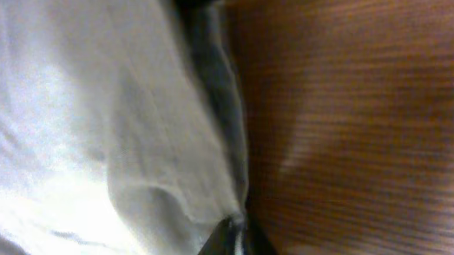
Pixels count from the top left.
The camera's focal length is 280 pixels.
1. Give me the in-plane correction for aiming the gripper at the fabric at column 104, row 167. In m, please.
0.056 m left, 0.009 m up
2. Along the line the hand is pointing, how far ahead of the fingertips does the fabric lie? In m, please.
approx. 0.028 m
